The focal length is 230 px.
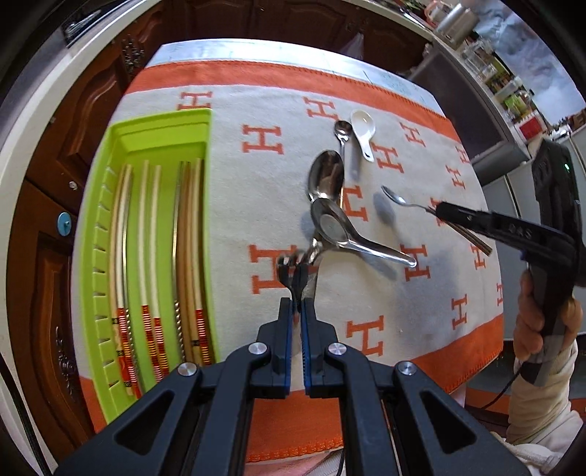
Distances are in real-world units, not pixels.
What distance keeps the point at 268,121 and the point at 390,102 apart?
0.838ft

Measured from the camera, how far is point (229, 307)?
0.190 metres

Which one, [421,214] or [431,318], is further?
[421,214]

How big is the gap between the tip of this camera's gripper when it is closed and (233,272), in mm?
87

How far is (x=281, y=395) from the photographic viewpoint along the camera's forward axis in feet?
0.216

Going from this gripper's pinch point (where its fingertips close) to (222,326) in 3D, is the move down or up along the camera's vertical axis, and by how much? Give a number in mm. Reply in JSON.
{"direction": "down", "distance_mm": 34}

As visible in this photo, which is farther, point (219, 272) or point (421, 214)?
point (421, 214)

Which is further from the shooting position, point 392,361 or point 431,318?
point 431,318

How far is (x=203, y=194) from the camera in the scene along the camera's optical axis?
0.201 m

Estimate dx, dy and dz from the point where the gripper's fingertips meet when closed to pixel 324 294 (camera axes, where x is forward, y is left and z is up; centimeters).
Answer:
(8.3, -3.2, -1.0)

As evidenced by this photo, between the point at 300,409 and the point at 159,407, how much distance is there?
178 millimetres

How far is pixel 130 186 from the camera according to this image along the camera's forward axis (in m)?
0.185

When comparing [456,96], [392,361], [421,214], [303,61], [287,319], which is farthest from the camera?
[456,96]

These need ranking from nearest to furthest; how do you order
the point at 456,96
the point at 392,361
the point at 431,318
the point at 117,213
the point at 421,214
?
the point at 117,213 < the point at 392,361 < the point at 431,318 < the point at 421,214 < the point at 456,96

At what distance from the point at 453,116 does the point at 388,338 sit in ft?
3.018

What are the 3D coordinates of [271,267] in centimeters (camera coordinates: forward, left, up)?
(20.8, 1.8, -1.7)

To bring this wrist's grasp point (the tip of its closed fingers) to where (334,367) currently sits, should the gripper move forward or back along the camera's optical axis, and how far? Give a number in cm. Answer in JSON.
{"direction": "back", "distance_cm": 5.7}

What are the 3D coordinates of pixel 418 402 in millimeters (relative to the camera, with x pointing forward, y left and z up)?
(47, -37, -45)

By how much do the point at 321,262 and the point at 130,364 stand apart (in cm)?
21.4

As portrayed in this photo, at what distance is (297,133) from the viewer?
0.252m

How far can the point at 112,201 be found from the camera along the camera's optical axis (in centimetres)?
17.2

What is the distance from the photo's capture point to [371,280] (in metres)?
0.230

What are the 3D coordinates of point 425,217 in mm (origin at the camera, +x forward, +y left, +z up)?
(274, -188, 44)

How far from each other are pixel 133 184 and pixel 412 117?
465 millimetres

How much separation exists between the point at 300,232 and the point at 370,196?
104mm

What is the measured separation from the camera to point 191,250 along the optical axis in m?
0.187

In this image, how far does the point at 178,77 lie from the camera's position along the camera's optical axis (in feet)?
0.771
